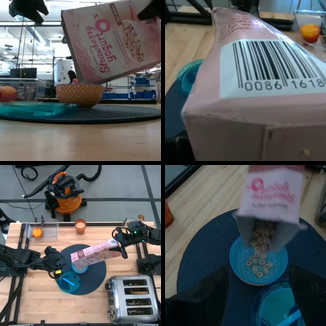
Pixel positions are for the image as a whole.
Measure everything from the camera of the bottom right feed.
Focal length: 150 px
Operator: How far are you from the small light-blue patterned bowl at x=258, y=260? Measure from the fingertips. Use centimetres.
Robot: I'd put it at 18.4 centimetres.
